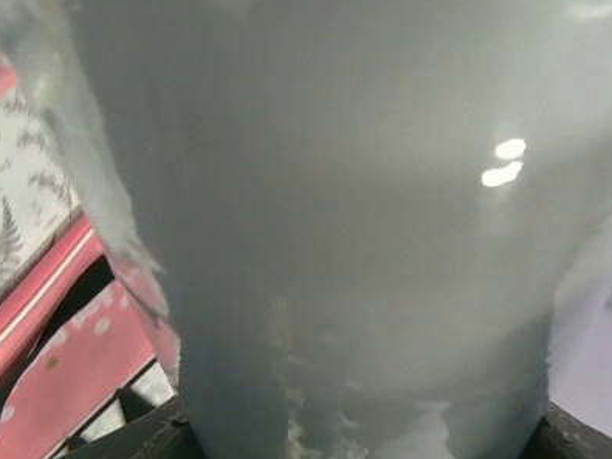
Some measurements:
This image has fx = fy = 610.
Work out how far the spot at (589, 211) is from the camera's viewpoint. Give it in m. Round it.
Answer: 0.06 metres.
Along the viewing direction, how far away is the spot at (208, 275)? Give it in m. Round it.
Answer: 0.07 metres.
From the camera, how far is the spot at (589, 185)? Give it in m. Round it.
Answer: The camera is 0.06 metres from the spot at (589, 185).
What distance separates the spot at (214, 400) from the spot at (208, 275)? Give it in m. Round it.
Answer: Around 0.03 metres.
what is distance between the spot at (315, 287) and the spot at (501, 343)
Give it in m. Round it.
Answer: Around 0.03 metres.
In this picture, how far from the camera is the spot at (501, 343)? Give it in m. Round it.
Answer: About 0.08 metres from the camera.
